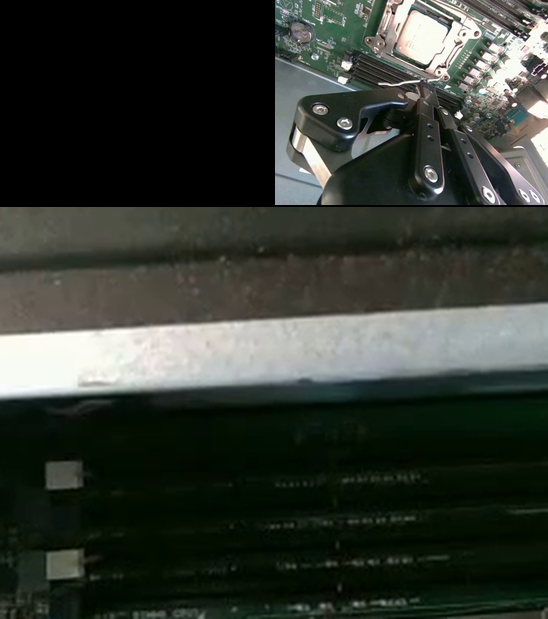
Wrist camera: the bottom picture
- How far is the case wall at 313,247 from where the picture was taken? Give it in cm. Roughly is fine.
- roughly 6 cm
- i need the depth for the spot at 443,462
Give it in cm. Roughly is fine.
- roughly 21 cm
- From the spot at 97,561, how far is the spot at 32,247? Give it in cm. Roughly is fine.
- roughly 15 cm
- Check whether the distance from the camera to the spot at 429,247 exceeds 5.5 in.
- nope
